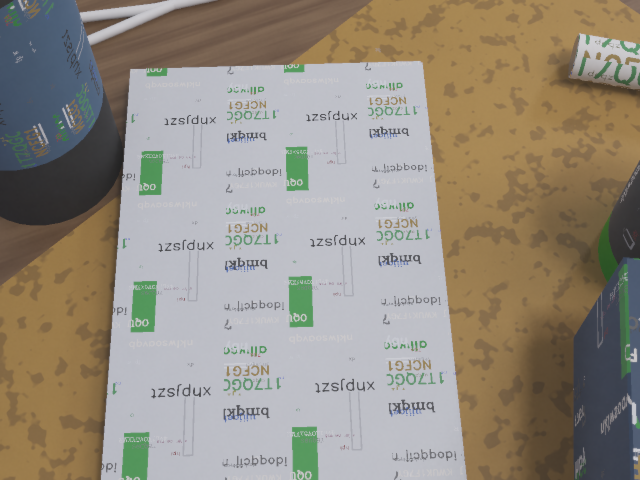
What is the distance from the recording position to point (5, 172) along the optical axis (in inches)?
13.15

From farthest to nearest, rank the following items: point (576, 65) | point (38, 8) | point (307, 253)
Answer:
point (576, 65)
point (307, 253)
point (38, 8)

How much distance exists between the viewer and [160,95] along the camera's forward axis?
38.2 cm

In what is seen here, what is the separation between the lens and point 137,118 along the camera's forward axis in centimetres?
37.6

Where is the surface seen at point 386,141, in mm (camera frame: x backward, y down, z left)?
(-371, -38, -26)

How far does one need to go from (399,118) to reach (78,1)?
155mm

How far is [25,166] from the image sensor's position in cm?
33.2

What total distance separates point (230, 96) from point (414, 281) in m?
0.11

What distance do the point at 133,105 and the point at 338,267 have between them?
10.8 cm

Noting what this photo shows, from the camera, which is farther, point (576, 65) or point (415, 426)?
point (576, 65)

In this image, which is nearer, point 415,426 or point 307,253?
point 415,426

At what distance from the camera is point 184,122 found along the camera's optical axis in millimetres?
375

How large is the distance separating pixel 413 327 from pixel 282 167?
81mm

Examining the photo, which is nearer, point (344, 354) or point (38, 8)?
point (38, 8)

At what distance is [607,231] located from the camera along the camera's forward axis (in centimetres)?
35.1

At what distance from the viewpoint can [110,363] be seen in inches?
12.94

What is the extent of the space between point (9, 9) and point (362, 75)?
0.510 ft

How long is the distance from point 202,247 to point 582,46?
0.17m

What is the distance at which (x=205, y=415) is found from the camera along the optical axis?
1.050 feet

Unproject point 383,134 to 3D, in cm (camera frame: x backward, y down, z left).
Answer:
(-37.3, -4.1, -2.5)

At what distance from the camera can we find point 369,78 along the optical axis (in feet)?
1.26

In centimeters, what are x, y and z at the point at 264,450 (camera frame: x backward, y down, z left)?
(-31.5, 6.9, 1.8)

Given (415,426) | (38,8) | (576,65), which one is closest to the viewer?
(38,8)
